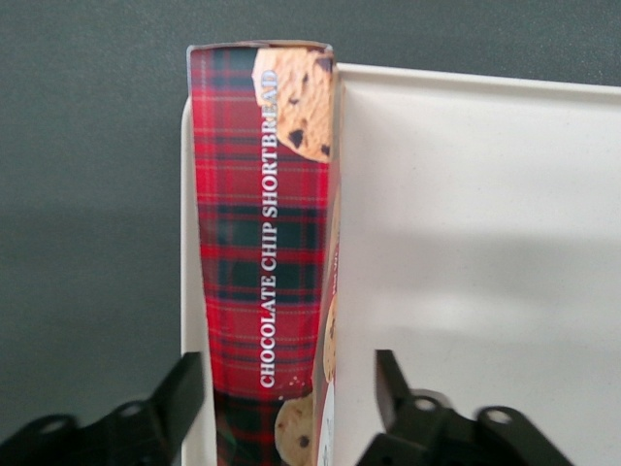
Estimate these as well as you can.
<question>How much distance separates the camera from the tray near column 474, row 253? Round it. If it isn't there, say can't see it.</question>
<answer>Somewhere near 20 centimeters.</answer>
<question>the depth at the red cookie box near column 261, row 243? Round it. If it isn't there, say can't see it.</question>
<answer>Depth: 11 centimeters.</answer>
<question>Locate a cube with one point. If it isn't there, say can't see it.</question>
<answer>can't see it</answer>
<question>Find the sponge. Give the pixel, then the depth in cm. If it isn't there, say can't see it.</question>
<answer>can't see it</answer>
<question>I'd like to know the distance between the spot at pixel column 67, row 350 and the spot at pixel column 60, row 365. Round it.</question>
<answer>Close to 1 centimeter.</answer>
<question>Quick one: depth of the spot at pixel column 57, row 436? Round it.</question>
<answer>The camera is 10 centimeters from the spot at pixel column 57, row 436.</answer>
